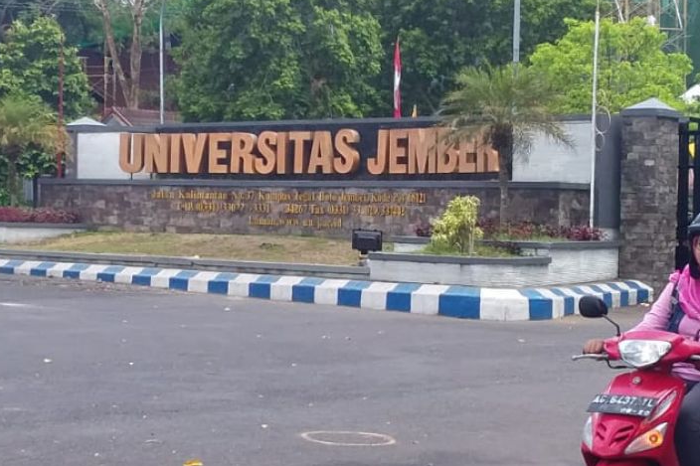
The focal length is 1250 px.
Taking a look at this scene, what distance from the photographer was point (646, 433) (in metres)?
4.29

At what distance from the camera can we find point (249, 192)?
2473 cm

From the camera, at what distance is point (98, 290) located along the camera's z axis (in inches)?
734

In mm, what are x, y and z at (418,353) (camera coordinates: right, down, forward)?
(632, 1116, 11620)

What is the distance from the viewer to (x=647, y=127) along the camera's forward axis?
64.1 feet

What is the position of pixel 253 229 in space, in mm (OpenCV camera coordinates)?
(-1906, -78, 24726)

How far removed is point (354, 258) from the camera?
21254 millimetres

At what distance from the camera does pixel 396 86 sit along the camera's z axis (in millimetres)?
28703

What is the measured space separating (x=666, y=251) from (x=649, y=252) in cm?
26

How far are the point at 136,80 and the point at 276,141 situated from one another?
2131cm

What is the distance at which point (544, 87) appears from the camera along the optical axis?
19028 mm

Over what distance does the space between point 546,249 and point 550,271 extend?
32 cm

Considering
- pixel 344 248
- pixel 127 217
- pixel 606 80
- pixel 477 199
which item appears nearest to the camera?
pixel 477 199

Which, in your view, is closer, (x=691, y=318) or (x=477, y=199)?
(x=691, y=318)

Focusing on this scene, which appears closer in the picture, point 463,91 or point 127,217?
point 463,91

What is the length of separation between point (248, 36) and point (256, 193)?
515 inches

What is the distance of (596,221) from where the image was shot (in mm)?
19956

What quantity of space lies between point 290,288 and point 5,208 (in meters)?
11.7

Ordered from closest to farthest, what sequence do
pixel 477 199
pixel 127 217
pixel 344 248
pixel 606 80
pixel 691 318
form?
pixel 691 318, pixel 477 199, pixel 344 248, pixel 127 217, pixel 606 80

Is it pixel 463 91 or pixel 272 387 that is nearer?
pixel 272 387

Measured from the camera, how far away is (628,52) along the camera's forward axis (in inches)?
1392

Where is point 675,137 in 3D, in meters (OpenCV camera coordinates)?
(5.12, -1.50, 19.60)

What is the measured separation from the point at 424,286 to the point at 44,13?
1379 inches
